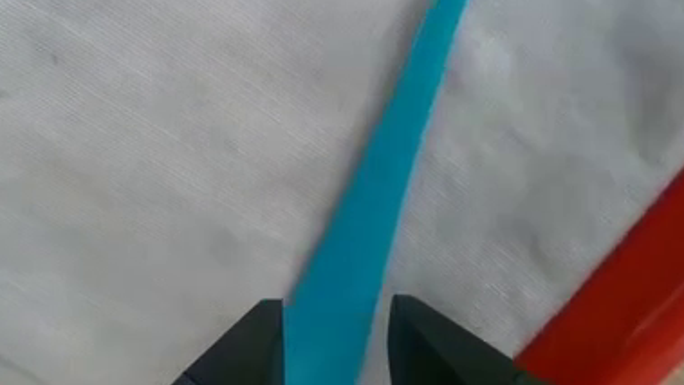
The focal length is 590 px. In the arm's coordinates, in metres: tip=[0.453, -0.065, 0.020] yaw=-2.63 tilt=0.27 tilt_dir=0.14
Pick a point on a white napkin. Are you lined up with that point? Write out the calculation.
White napkin: at (165, 38)
Spot straight below the gripper: (343, 301)
Offset right in the image: about -0.034 m
Offset up in the image: about 0.050 m
Image right, in the arm's axes = (cos(yaw), sin(yaw)) = (cos(-2.63), sin(-2.63)) = (-0.872, -0.490)
Image up, in the arm's axes = (-sin(yaw), cos(yaw)) = (0.490, -0.872)
Move = offset right * image right + offset up * image up = -0.034 * (-0.872, -0.490) + 0.050 * (0.490, -0.872) = (0.054, -0.027) m
Target = tip + move = (0.453, -0.065) + (0.054, -0.027) = (0.507, -0.092) m
Distance to move = sqrt(0.054^2 + (-0.027)^2) = 0.060 m
Lined up (within 0.02 m)? 0.060 >= 0.02, so no
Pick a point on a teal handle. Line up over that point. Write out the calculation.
Teal handle: at (329, 311)
Spot straight below the gripper: (343, 301)
Offset right in the image: about -0.004 m
Offset up in the image: about -0.003 m
Image right, in the arm's axes = (cos(yaw), sin(yaw)) = (cos(-2.63), sin(-2.63)) = (-0.872, -0.490)
Image up, in the arm's axes = (-sin(yaw), cos(yaw)) = (0.490, -0.872)
Move = offset right * image right + offset up * image up = -0.004 * (-0.872, -0.490) + (-0.003) * (0.490, -0.872) = (0.002, 0.005) m
Target = tip + move = (0.453, -0.065) + (0.002, 0.005) = (0.455, -0.060) m
Distance to move = sqrt(0.002^2 + 0.005^2) = 0.005 m
Lined up to begin with (within 0.02 m)? 0.005 < 0.02, so yes
